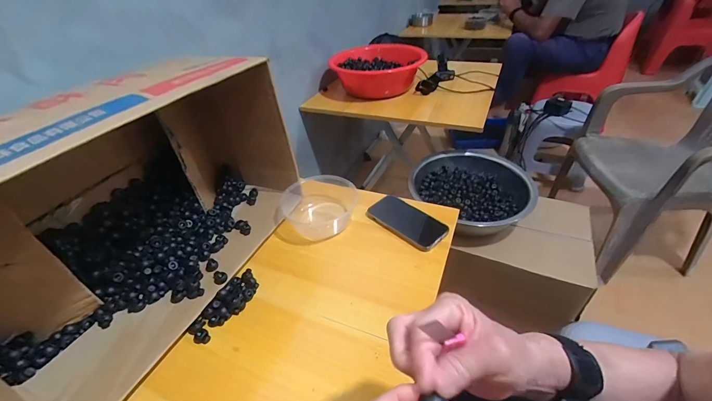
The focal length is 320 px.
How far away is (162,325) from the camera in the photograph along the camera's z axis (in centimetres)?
45.8

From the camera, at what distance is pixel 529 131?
51.14 inches

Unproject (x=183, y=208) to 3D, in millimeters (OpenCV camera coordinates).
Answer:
(-313, 14, 579)

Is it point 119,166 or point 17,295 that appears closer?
point 17,295

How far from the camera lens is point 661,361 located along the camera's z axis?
300mm

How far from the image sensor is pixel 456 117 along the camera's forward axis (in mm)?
1113

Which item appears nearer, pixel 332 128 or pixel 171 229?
pixel 171 229

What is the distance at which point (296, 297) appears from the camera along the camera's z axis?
494 millimetres

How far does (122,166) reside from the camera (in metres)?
0.553

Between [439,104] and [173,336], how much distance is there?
979 millimetres

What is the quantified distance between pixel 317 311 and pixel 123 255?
1.017 ft

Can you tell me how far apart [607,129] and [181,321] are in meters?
2.345

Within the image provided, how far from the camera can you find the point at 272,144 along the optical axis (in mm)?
608

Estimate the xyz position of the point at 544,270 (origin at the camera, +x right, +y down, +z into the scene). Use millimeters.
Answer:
(441, 163, 747)

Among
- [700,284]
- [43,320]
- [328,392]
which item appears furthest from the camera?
[700,284]

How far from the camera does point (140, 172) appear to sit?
1.864 feet

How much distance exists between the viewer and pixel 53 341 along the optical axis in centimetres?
43.3

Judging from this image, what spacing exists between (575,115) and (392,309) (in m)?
1.299

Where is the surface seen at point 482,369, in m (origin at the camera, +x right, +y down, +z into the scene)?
(0.086, 0.114, 0.216)

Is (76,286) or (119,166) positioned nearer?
(76,286)

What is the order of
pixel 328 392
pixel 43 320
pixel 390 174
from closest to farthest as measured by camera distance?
1. pixel 328 392
2. pixel 43 320
3. pixel 390 174

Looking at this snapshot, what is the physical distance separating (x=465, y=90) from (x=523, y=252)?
56.1 cm

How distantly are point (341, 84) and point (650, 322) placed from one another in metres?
1.272
